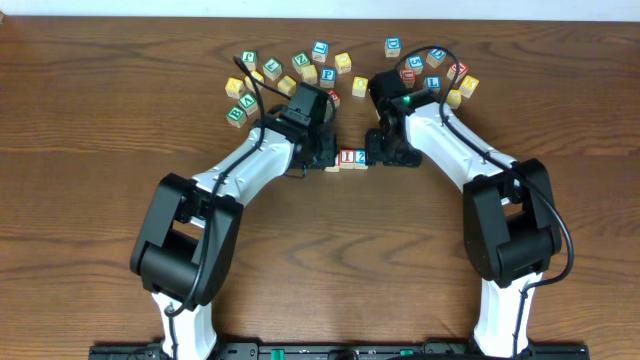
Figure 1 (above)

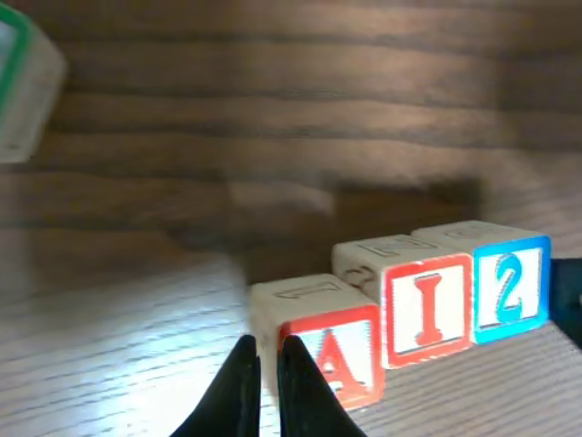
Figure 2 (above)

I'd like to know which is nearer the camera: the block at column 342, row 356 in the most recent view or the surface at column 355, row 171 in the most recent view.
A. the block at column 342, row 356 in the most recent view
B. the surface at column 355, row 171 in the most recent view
A
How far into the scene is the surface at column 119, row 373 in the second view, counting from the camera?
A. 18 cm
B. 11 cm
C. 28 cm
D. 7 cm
B
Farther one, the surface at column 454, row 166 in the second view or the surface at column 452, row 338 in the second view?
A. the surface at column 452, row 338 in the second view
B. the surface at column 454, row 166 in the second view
B
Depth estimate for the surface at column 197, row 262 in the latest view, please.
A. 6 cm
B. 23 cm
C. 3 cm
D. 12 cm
D
